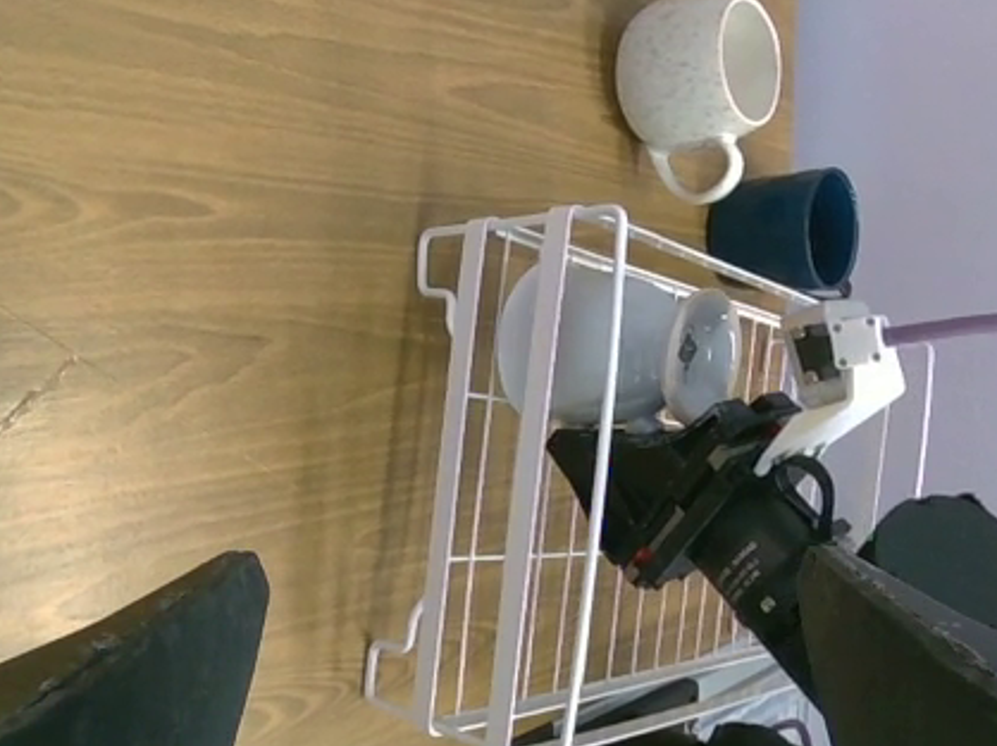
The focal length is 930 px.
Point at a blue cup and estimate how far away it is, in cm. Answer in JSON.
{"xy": [788, 227], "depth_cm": 67.3}
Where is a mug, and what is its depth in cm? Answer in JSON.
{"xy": [700, 56], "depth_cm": 55.4}
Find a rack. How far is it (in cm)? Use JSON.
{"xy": [545, 663], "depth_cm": 60.5}
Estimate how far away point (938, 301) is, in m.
0.792
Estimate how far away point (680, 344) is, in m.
0.440
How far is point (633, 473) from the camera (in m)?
0.425
